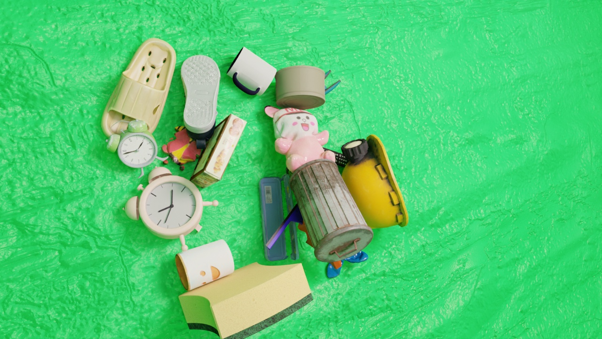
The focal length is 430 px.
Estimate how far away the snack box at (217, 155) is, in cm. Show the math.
Opposite edges: (234, 115), (201, 187)
True size ≈ 17.7 cm
Size in the image = √((234 − 201)² + (187 − 115)²) = 79 px
Distance from the camera = focal length × true size / size in the image = 430 × 17.7 / 79 = 96.3 cm
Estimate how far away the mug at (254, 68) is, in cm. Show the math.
Opposite edges: (232, 61), (268, 86)
True size ≈ 10.6 cm
Size in the image = √((268 − 232)² + (86 − 61)²) = 44 px
Distance from the camera = focal length × true size / size in the image = 430 × 10.6 / 44 = 103.6 cm
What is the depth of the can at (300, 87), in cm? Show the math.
Opposite edges: (275, 87), (325, 87)
True size ≈ 12.5 cm
Size in the image = 325 − 275 = 50 px
Distance from the camera = focal length × true size / size in the image = 430 × 12.5 / 50 = 107.5 cm
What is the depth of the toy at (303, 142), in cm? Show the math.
Opposite edges: (273, 106), (292, 172)
True size ≈ 16.7 cm
Size in the image = √((292 − 273)² + (172 − 106)²) = 69 px
Distance from the camera = focal length × true size / size in the image = 430 × 16.7 / 69 = 104.1 cm
